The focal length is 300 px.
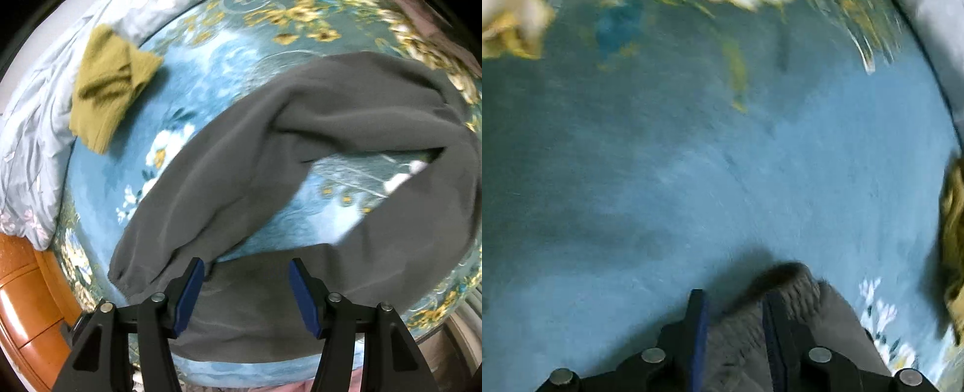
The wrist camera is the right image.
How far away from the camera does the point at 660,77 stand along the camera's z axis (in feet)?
0.612

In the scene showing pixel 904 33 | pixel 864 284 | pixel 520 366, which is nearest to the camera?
pixel 520 366

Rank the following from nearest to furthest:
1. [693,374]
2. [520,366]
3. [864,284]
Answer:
[693,374], [520,366], [864,284]

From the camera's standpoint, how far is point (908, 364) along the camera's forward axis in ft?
1.103

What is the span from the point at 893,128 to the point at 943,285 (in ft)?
0.914

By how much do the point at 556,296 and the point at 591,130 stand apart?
0.337ft

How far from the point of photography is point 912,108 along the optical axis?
32.1 cm

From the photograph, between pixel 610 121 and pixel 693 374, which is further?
pixel 610 121

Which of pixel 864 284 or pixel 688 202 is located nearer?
pixel 688 202

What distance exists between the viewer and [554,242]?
0.157m

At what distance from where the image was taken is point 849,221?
26.4 cm

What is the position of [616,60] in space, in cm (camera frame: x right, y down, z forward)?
(-6.9, -8.8, 17.3)

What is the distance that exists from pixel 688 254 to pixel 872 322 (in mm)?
238

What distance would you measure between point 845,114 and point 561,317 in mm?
283

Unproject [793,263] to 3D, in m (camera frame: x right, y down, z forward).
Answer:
(0.056, 0.054, 0.234)

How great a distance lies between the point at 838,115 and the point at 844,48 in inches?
3.14

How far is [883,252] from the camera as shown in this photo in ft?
0.954

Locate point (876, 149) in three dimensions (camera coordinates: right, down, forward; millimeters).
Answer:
(158, -51, 283)

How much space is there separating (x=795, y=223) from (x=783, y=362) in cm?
16.8

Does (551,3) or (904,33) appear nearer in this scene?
(551,3)

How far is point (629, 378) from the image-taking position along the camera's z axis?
0.062 metres

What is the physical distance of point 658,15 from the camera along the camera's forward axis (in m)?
0.184

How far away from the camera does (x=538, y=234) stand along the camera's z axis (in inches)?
6.03
